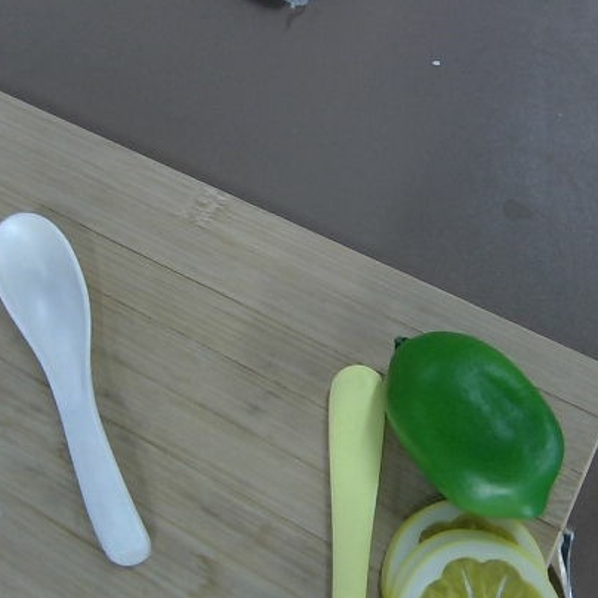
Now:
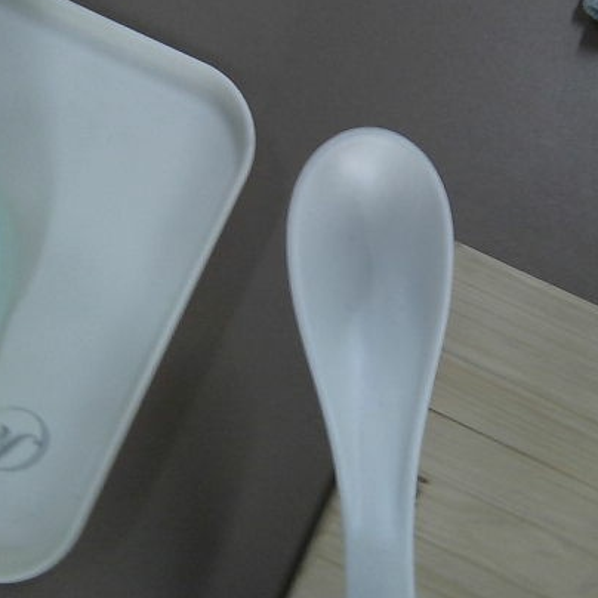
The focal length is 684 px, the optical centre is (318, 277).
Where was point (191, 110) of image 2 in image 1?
out of view
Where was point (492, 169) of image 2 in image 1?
[22, 30]
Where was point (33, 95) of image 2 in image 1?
out of view
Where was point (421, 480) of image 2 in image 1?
out of view
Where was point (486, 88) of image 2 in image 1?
out of view
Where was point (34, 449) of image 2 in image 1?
out of view
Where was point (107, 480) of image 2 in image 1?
out of view
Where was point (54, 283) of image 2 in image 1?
out of view
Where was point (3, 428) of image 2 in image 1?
out of view
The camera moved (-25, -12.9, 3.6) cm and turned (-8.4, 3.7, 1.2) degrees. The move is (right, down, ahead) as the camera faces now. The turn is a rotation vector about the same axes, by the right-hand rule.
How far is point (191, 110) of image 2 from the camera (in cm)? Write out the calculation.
Same point in image 1: out of view, so can't triangulate
Estimated depth ≈ 28.1 cm
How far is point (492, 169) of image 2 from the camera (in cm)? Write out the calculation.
Same point in image 1: (22, 30)
Lens distortion: small
Corrected for the turn = (22, 30) rotated by (8.4, -3.7, -1.2) degrees = (-62, -94)
Parallax in x = -62 − 492 = -554 px
Pixels from centre = -62 − 318 = -380 px
Depth = (focal length × move right − pixels from centre × move ahead) / parallax = (684 × (-25) − (-380) × 3.6) / (-554) = (-17100 − (-1368)) / (-554) = -15732 / (-554) = 28.4 cm
